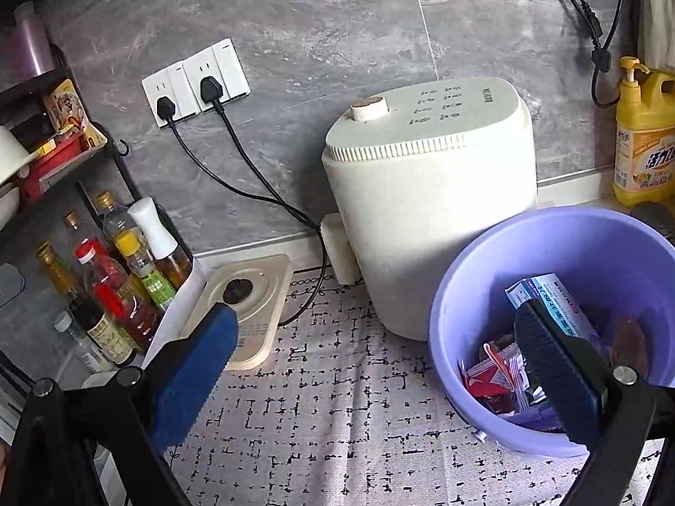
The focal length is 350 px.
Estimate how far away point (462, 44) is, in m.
0.43
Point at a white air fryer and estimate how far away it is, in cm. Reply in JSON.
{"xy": [427, 164], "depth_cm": 26.9}
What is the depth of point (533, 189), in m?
0.30
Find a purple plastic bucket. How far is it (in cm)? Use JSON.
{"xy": [615, 265], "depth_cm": 24.7}
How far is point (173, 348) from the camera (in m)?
0.08
